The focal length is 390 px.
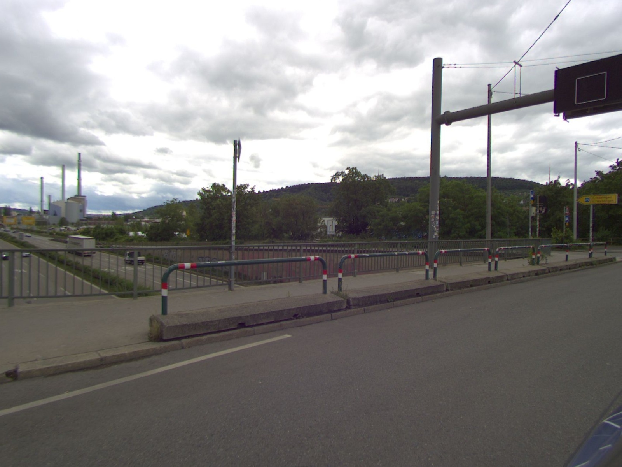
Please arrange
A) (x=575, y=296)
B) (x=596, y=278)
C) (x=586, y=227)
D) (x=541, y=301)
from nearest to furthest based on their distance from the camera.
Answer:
(x=541, y=301) < (x=575, y=296) < (x=596, y=278) < (x=586, y=227)

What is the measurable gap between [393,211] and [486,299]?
42857 millimetres

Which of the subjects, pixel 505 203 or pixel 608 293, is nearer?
pixel 608 293

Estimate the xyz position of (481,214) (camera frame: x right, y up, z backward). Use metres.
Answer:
(20.24, 2.20, -46.25)

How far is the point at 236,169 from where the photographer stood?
28.5 ft

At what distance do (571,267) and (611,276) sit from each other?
236 centimetres

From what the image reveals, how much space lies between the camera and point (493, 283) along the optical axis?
10709 millimetres

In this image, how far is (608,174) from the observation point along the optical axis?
4728cm

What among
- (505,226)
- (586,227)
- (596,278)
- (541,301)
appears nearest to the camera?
(541,301)

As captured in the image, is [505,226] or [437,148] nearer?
[437,148]

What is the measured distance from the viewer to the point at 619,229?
4696cm

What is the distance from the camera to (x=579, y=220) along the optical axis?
4841cm

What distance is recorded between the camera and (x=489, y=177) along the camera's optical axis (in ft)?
93.4

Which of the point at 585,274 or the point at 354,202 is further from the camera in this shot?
the point at 354,202

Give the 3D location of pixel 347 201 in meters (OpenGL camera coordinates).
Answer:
(5.55, 4.82, -59.06)

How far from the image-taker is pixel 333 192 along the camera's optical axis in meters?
58.5

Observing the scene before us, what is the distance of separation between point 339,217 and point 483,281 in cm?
5058

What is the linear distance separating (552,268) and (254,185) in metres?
67.0

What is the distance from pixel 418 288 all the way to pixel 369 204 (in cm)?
5054

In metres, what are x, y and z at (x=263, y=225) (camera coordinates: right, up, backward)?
(-8.53, 1.41, -69.74)

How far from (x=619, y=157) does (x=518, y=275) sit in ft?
190

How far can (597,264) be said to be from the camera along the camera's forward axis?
17052 mm

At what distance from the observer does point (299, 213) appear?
71.1m
